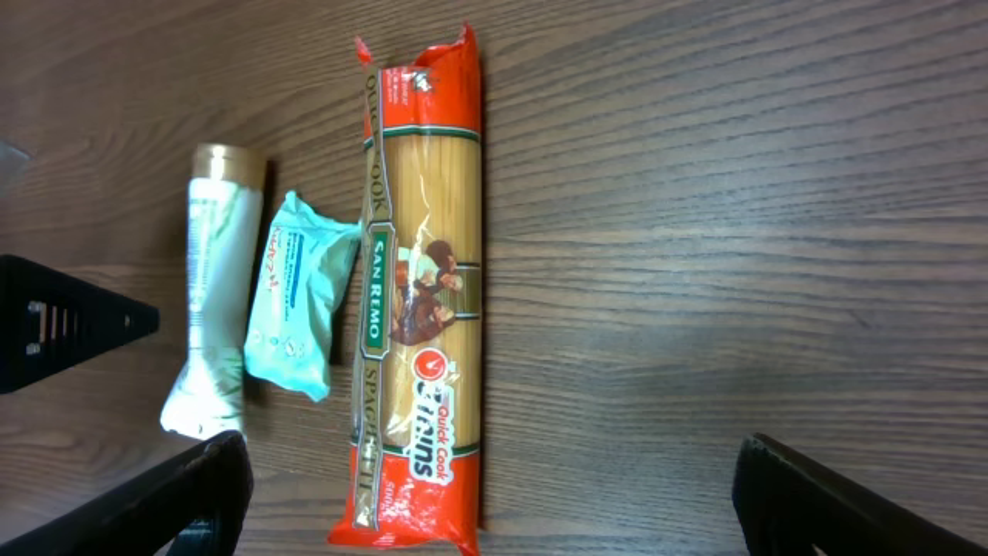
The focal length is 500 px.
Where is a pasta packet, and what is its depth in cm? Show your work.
Position in the image: (417, 362)
Edges: (364, 288), (481, 290)
Size in pixels = sqrt((481 - 364)**2 + (290 - 288)**2) = 117 px
Real size ~ 6.9 cm
Depth = focal length * real size / size in pixels = 500 * 6.9 / 117 = 29.5 cm
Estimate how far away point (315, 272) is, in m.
0.327
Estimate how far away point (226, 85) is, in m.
0.407
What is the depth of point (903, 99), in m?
0.230
